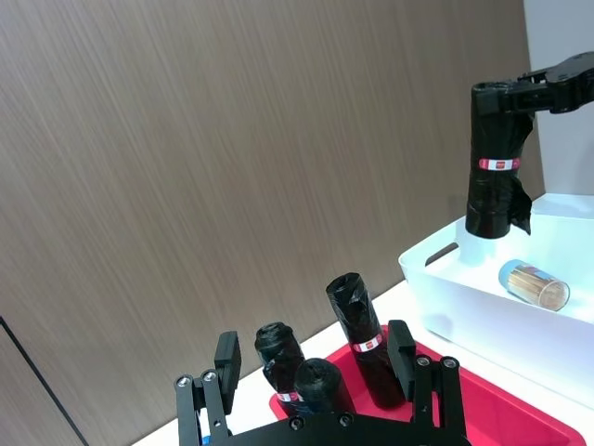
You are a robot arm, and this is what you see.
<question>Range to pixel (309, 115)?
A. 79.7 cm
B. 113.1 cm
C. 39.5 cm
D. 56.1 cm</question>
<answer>D</answer>
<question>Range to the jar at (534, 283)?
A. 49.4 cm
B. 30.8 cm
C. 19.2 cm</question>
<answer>A</answer>
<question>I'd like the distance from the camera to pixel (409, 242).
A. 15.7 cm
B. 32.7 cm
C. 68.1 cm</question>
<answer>C</answer>
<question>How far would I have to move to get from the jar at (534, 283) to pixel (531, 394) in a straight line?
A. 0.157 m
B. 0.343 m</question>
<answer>A</answer>
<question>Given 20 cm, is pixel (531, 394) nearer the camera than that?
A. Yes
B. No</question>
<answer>B</answer>
